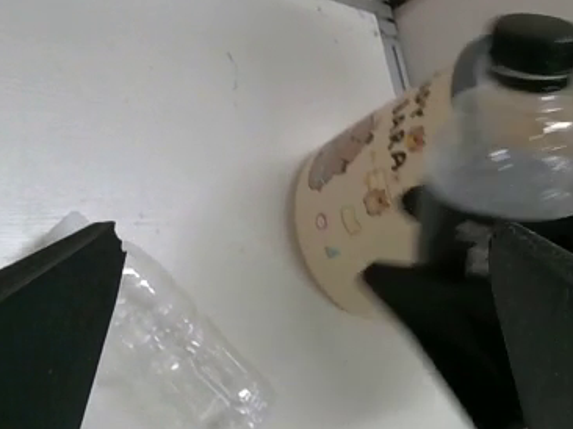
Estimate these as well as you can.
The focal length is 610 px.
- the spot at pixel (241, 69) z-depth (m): 0.643
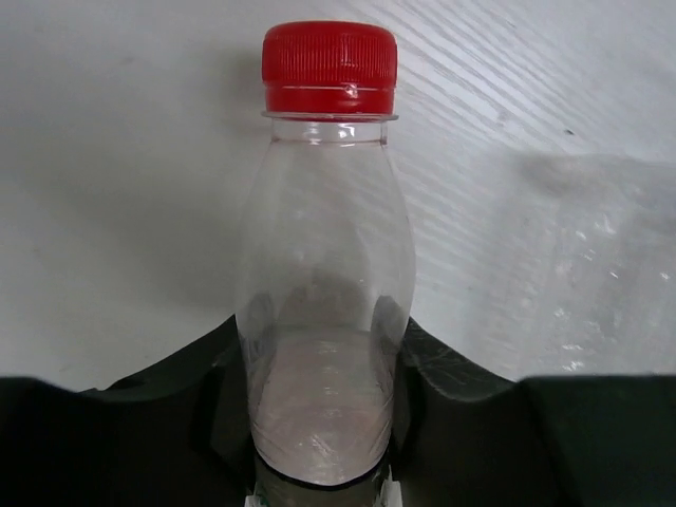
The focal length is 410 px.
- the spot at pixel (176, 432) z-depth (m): 0.056
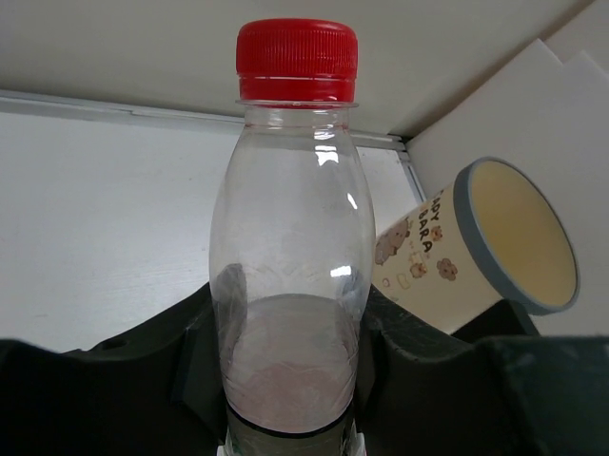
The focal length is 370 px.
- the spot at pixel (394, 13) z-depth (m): 0.566
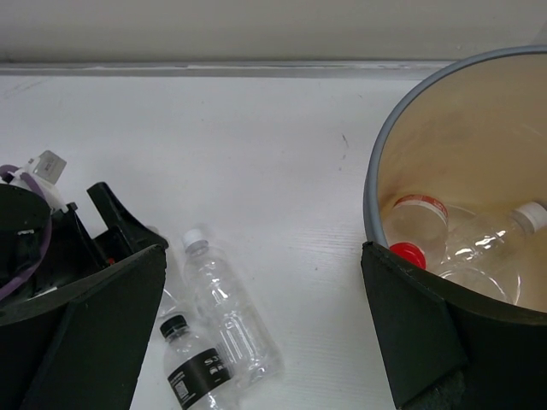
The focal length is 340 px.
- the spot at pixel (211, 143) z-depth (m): 0.554
